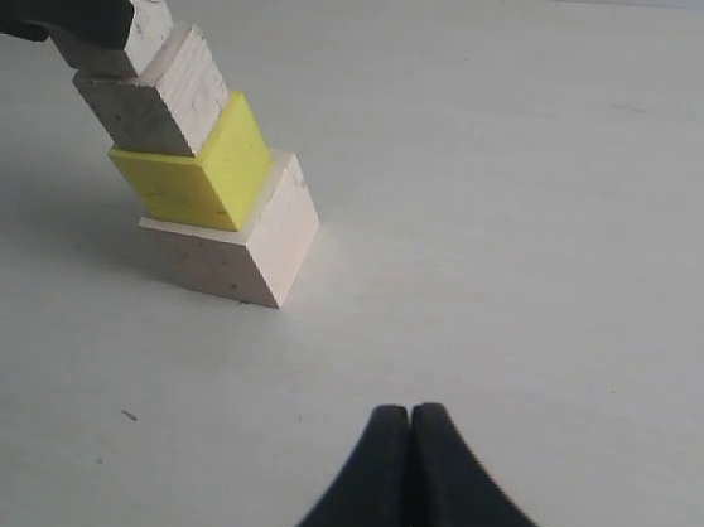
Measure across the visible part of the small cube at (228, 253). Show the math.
Actual size ≈ 11.4 cm
Edges: (175, 280), (316, 211)
Size in the image = √((316 − 175)² + (280 − 211)²) = 157 px
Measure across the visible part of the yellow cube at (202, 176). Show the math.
Actual size ≈ 8.3 cm
Edges: (144, 203), (266, 147)
Size in the image = √((266 − 144)² + (203 − 147)²) = 134 px
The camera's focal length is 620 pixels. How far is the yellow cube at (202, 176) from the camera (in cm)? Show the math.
Distance from the camera = focal length × actual size / size in the image = 620 × 8.3 / 134 = 38.4 cm
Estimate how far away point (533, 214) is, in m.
0.471
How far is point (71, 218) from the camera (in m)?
0.526
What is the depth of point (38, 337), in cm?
46.3
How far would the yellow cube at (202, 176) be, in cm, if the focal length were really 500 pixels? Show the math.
Distance from the camera = focal length × actual size / size in the image = 500 × 8.3 / 134 = 31.0 cm
